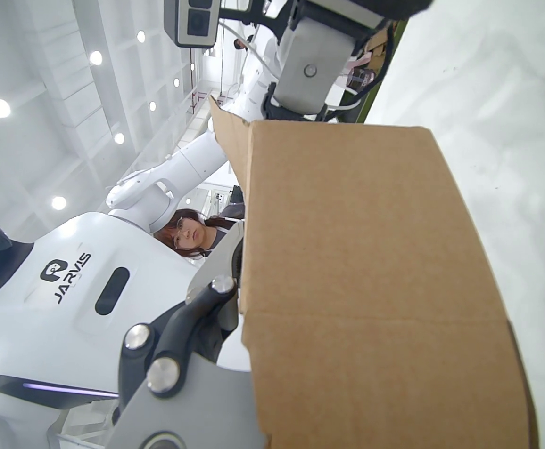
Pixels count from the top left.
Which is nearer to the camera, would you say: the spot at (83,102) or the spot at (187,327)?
The spot at (187,327).
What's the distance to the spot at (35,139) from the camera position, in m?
3.16 m.
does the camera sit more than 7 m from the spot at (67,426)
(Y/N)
N.
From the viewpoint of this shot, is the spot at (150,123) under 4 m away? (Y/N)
N.
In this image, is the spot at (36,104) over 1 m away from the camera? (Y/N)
Y.
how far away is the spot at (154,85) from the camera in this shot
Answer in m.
5.05 m.
